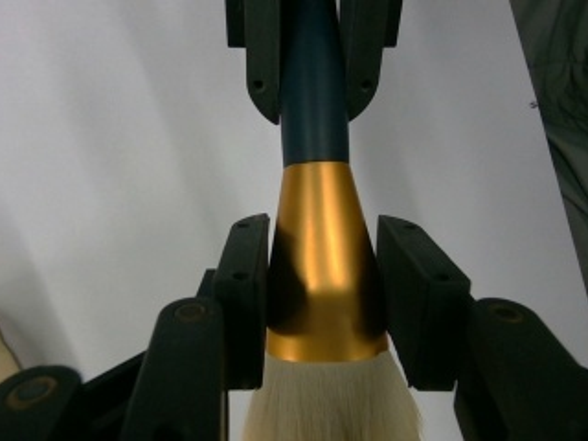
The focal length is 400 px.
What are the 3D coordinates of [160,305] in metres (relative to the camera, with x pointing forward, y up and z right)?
(0.206, -0.044, -0.069)

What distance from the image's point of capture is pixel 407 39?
18.3cm

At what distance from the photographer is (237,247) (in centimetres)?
8.2

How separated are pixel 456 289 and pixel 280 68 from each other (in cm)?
5.8

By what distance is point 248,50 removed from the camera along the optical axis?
3.26 inches

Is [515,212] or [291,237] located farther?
[515,212]

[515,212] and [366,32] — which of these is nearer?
[366,32]

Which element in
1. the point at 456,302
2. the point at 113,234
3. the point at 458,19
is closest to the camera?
the point at 456,302

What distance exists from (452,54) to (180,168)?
0.457 ft

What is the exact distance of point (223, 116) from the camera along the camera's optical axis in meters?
0.19

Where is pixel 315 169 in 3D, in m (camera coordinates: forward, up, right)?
(0.082, 0.010, 0.004)

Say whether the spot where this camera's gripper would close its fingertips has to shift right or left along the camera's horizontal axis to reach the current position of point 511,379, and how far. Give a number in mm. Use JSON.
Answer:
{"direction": "right", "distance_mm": 19}

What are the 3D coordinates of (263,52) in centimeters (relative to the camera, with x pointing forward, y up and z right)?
(8.3, 3.5, -0.6)

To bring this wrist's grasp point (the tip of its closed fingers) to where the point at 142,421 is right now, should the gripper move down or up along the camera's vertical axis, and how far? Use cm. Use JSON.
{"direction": "down", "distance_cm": 1.7}

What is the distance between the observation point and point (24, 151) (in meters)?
0.20

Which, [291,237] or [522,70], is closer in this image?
[291,237]

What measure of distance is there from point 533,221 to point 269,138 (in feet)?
0.44

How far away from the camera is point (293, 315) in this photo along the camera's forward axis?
0.08 meters

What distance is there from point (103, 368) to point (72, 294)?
4.3cm

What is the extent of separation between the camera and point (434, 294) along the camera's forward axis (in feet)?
0.22

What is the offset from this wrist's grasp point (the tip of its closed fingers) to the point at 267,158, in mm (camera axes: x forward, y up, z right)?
(80, 36, -22)

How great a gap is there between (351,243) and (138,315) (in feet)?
0.53

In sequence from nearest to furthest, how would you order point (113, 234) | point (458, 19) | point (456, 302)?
point (456, 302), point (458, 19), point (113, 234)

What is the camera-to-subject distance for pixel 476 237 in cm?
19.3

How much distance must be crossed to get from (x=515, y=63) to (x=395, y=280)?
0.15 metres

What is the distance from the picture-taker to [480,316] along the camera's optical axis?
64 mm

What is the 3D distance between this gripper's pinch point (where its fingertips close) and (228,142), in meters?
0.10
